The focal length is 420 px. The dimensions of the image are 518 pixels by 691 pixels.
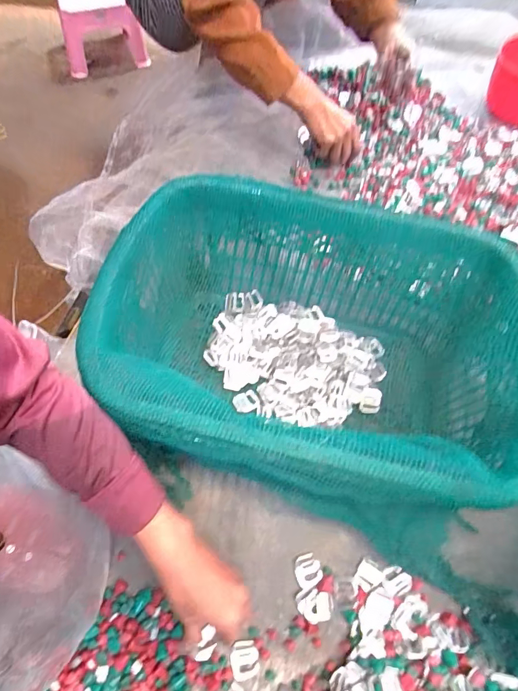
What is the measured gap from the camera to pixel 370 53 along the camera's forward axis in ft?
4.05

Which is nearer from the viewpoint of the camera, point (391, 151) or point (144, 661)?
point (144, 661)

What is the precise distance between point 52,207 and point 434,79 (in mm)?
1036

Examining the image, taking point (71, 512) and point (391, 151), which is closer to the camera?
point (71, 512)

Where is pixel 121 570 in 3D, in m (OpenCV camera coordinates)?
(-0.159, 0.261, 0.431)

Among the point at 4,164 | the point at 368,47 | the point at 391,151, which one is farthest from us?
the point at 368,47

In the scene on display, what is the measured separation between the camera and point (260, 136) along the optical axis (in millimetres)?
948

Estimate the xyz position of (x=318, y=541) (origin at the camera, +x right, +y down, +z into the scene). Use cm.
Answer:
(6.8, 23.2, 47.1)

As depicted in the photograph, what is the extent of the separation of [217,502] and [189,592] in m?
0.15

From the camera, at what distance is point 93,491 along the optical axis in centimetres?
31.8

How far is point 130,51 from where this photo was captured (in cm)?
139.9

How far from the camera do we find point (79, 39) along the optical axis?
1.38m

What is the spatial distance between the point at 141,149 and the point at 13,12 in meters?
1.21

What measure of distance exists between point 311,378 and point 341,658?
333 millimetres

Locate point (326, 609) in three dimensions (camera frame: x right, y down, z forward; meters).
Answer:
(0.074, 0.294, 0.435)

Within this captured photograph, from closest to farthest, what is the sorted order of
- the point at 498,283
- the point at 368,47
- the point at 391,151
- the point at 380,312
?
the point at 498,283 → the point at 380,312 → the point at 391,151 → the point at 368,47

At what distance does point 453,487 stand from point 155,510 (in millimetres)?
257

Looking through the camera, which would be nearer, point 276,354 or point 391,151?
point 276,354

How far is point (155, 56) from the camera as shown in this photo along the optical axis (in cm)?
144.7

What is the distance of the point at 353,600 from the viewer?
437 mm

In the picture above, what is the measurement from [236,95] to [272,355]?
1.916ft

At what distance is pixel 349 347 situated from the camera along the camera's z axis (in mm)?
625

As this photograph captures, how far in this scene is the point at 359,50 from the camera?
1.23 meters
